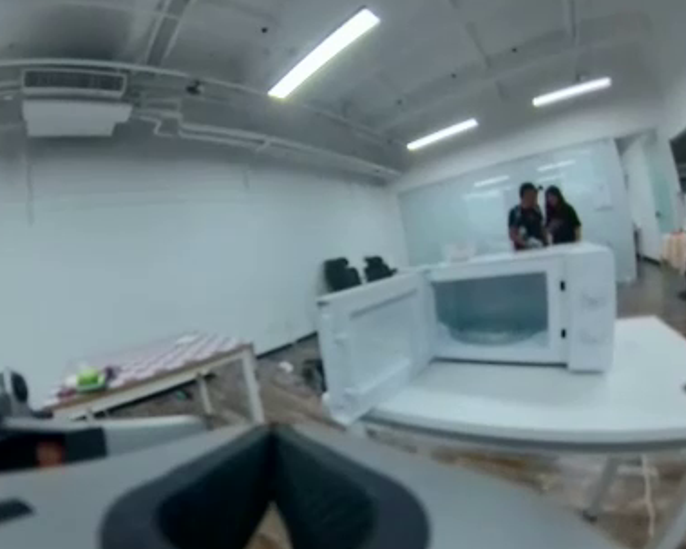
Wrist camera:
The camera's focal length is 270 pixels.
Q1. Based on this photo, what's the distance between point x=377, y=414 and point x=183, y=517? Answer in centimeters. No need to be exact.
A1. My estimate is 56 centimeters.

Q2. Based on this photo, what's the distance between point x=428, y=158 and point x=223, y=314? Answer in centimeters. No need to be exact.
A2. My estimate is 537 centimeters.

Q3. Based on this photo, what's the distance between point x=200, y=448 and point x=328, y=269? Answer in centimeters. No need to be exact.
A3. My estimate is 390 centimeters.

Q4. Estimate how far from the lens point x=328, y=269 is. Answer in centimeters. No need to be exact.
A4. Around 397 centimeters.

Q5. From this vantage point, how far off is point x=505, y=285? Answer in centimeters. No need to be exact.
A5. It's roughly 85 centimeters from the lens.

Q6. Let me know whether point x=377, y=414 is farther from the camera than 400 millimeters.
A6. Yes.

